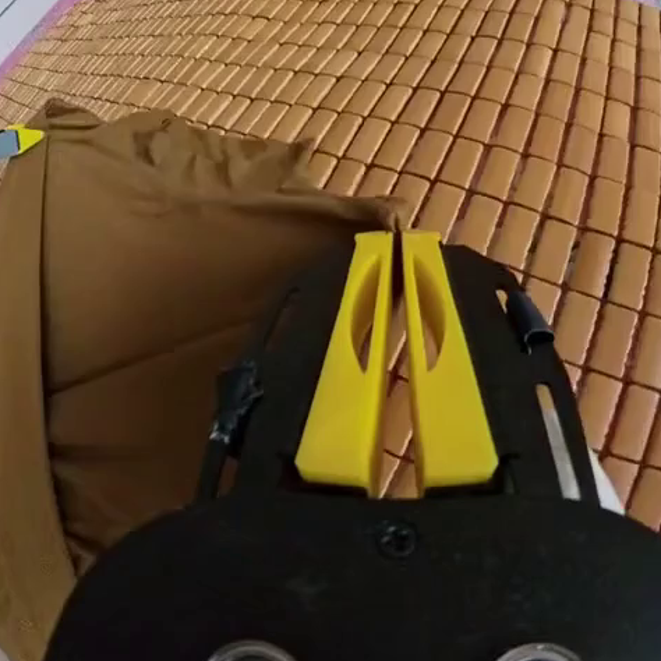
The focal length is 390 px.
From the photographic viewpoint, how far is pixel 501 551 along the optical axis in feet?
0.158

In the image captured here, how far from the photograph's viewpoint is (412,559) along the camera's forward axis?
50 mm

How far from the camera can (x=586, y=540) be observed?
0.150 feet

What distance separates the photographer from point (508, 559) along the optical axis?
1.85 inches

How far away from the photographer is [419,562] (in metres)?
0.050

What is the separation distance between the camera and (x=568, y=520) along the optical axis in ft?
0.159

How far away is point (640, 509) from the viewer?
0.651 feet
